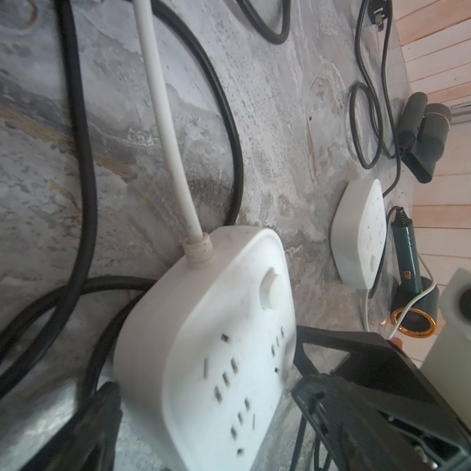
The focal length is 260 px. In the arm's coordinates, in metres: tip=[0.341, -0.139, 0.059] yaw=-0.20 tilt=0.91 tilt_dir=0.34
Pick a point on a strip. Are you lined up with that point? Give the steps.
Strip: at (208, 358)
Spot straight below the gripper: (217, 386)
Offset right in the image ≈ -0.006 m
Offset up in the image ≈ 0.012 m
Image right, in the arm's axes = (cos(yaw), sin(yaw)) = (cos(-0.20), sin(-0.20)) = (0.980, -0.199)
Image up, in the arm's axes = (-sin(yaw), cos(yaw)) = (0.199, 0.980)
Move = offset right × image right + offset up × image up = -0.006 × (0.980, -0.199) + 0.012 × (0.199, 0.980) = (-0.003, 0.013) m
New position = tip + move = (0.341, -0.139) + (-0.003, 0.013) = (0.338, -0.126) m
Length of the move = √((-0.003)² + 0.013²) = 0.013 m
Lined up (within 0.02 m)? 0.013 < 0.02, so yes
